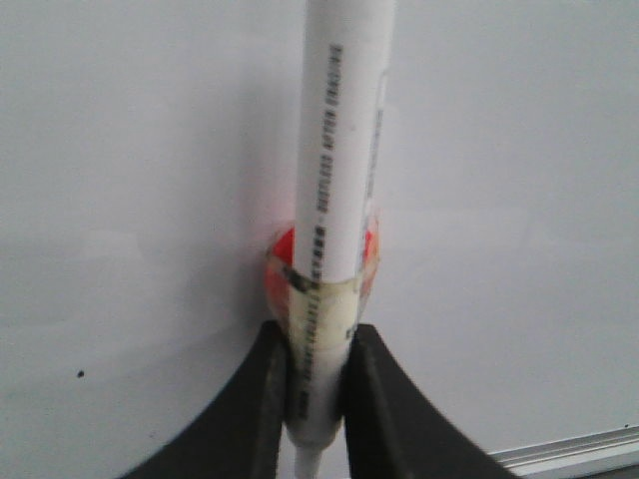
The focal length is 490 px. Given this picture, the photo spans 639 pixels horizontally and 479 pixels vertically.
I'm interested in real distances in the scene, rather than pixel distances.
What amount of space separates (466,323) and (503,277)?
22mm

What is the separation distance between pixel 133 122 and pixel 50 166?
0.074 feet

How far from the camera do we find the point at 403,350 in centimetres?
18.0

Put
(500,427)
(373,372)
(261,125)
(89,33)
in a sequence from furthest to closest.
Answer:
(500,427) > (261,125) > (89,33) > (373,372)

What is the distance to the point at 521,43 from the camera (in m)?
0.143

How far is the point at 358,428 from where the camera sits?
91 mm

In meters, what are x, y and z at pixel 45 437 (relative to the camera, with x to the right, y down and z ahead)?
(-0.085, 0.067, 0.153)

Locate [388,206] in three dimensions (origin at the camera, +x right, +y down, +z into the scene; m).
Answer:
(0.021, -0.004, 0.154)

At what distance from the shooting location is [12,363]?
140 millimetres

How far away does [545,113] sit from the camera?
0.155m

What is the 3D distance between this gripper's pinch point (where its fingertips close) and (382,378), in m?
0.031

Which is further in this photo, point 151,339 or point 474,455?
point 151,339

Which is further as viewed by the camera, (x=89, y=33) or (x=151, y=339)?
(x=151, y=339)

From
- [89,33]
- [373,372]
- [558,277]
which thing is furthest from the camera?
[558,277]

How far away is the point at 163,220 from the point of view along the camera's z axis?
13.6 centimetres

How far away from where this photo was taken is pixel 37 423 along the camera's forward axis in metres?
0.150

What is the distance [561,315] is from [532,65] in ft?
0.335

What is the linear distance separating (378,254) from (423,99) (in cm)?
4.8

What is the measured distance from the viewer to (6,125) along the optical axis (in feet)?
0.380

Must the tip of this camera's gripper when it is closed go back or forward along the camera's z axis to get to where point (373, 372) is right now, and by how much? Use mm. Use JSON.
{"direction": "back", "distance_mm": 27}

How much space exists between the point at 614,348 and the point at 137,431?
0.194 meters

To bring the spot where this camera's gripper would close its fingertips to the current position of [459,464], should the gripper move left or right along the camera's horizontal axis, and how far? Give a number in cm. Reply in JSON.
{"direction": "right", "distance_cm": 1.9}

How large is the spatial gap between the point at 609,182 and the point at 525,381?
8.8 cm

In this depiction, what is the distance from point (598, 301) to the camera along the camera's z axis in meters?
0.199

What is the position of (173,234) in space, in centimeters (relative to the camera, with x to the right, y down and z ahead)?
(-4.1, 0.4, 13.8)

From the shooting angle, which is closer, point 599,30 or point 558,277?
point 599,30

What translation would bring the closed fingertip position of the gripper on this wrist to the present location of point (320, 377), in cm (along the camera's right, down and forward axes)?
(0.1, -0.1, -1.7)
